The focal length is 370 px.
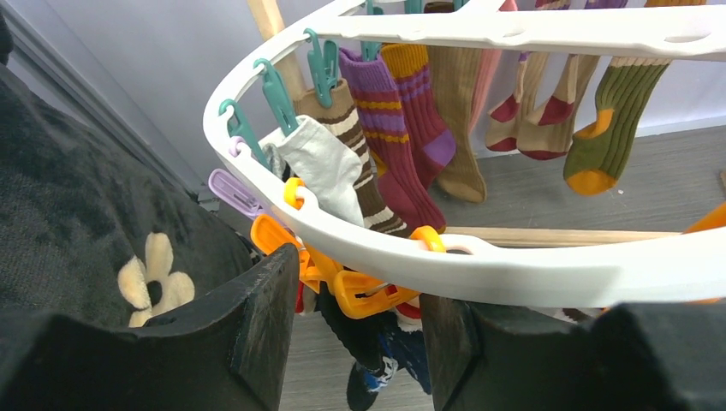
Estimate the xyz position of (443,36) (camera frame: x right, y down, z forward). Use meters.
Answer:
(0.044, -0.094, 0.201)

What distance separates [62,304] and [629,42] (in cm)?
33.6

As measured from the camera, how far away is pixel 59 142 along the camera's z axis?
0.266 meters

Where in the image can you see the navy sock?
(385,355)

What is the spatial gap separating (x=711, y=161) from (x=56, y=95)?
0.992m

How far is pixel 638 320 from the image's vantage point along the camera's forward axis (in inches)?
1.35

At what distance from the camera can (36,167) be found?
23.4 cm

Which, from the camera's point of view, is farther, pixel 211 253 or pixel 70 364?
pixel 211 253

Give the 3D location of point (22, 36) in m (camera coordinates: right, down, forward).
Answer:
(-0.395, -0.200, 0.427)

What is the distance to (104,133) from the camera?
55.1cm

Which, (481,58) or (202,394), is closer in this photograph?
(202,394)

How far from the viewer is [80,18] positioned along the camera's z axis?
1.480ft

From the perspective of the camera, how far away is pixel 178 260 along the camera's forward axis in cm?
36.2

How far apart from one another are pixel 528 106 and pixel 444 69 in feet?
0.425

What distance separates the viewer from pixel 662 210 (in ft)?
1.899

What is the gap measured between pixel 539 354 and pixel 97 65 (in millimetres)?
636

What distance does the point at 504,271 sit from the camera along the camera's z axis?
0.080 meters

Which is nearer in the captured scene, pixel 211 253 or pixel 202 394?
pixel 202 394
